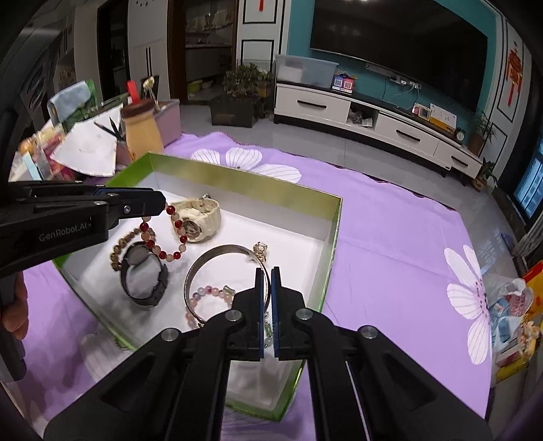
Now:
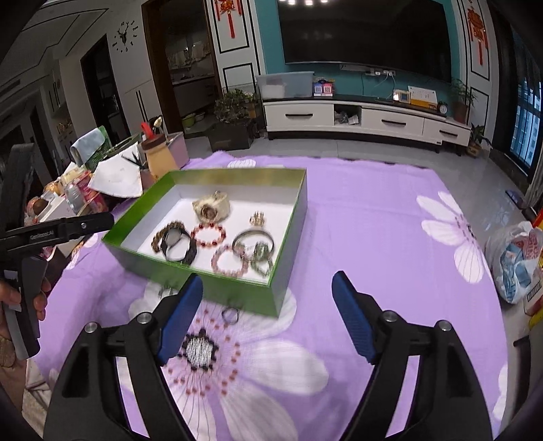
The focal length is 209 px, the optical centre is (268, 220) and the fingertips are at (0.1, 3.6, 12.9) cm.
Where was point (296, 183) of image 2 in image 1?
[323, 212]
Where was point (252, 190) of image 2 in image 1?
[255, 204]
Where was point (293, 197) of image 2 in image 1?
[314, 232]
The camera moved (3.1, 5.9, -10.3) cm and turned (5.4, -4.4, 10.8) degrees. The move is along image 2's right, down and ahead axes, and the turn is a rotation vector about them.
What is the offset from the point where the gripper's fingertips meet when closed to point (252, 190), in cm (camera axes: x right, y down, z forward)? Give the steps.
Match in image 1: (255, 204)
Lens distortion: small
Corrected for the turn = (255, 204) rotated by (-5.4, 4.4, -10.8) degrees = (270, 225)
Shift in y = 225 − 190 = 35 px
Pixels from centre = 225 − 220 = 5 px
Depth = (focal length × move down − pixels from centre × move ahead) / shift = (209 × 5.9 − 5 × (-10.3)) / 35 = (1233.1 − (-51.5)) / 35 = 1284.6 / 35 = 36.7 cm
Right of the camera = (x − centre x) × depth / focal length = (252 − 268) × 36.7 / 209 = -2.8 cm
Down from the camera = (y − centre y) × depth / focal length = (190 − 220) × 36.7 / 209 = -5.3 cm
Offset = (right, down, depth) − fingertips = (-2.8, -5.3, 36.7) − (0.1, 3.6, 12.9) = (-2.9, -8.9, 23.8) cm
Would the fingertips close on that exact spot? no
